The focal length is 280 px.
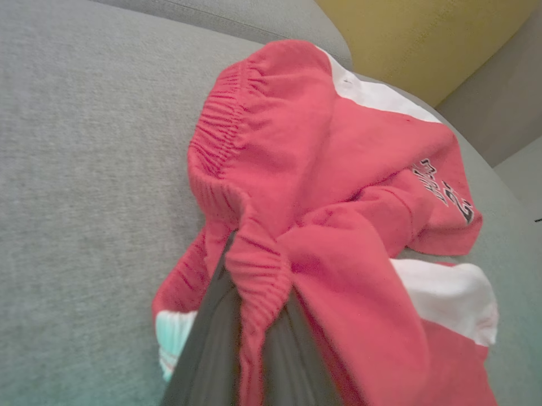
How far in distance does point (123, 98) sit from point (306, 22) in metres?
0.579

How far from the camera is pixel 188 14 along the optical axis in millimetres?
411

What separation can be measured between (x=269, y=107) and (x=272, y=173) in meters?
0.038

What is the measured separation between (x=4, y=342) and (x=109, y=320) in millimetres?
31

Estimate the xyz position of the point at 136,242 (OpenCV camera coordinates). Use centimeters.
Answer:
(-5.9, 1.7, 11.5)

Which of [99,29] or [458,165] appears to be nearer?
[99,29]

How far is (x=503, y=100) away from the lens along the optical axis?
28.83 inches

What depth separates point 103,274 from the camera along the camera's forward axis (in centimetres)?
10.1

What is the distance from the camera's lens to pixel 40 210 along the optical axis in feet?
0.337

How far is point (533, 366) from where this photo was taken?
0.767 feet

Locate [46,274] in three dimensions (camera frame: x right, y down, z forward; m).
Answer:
(-0.082, 0.026, 0.092)

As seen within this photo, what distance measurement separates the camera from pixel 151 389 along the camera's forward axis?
8.9 cm

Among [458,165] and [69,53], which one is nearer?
[69,53]

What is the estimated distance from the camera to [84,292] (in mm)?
95

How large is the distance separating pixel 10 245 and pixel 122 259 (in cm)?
3.9

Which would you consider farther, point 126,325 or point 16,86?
point 16,86

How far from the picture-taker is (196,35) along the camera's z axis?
0.271 meters

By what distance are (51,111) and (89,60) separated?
0.197 ft

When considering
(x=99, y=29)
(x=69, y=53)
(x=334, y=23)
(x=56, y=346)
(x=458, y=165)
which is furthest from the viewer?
(x=334, y=23)

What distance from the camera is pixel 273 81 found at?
0.503 ft

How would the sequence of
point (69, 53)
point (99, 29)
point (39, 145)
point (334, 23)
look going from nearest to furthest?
point (39, 145) → point (69, 53) → point (99, 29) → point (334, 23)

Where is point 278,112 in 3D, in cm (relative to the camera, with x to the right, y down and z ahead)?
(0.4, -4.4, 13.8)

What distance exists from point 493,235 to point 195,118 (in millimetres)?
345
